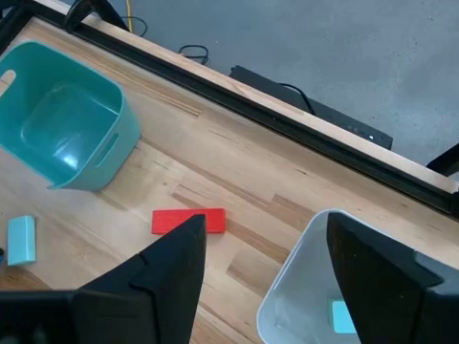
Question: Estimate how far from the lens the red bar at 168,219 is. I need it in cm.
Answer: Around 38.4 cm.

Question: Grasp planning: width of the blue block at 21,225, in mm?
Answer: 34 mm

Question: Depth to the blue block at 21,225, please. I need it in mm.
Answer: Somewhere near 411 mm.

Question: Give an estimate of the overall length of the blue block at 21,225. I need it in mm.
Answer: I'd say 62 mm.

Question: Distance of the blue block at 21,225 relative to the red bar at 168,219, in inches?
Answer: It comes to 8.2 in.

